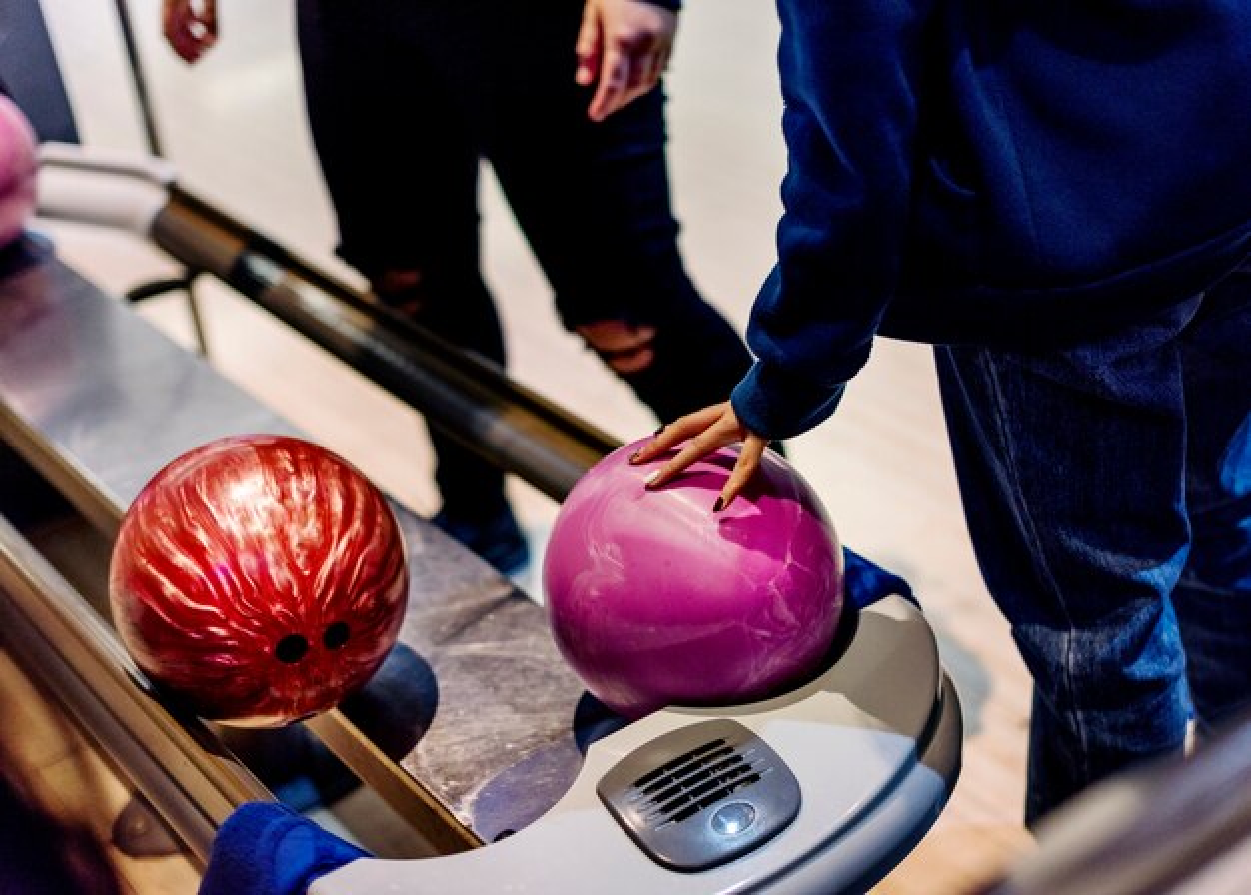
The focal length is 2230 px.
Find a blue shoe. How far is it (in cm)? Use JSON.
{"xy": [490, 538], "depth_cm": 242.3}
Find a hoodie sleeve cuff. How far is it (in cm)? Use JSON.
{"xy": [782, 402], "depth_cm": 155.9}
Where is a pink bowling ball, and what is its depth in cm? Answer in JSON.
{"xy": [692, 586], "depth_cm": 160.4}
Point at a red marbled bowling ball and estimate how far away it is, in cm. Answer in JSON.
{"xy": [258, 580], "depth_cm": 167.8}
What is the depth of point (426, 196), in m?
2.134
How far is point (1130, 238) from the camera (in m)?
1.473
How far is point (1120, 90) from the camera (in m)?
1.445
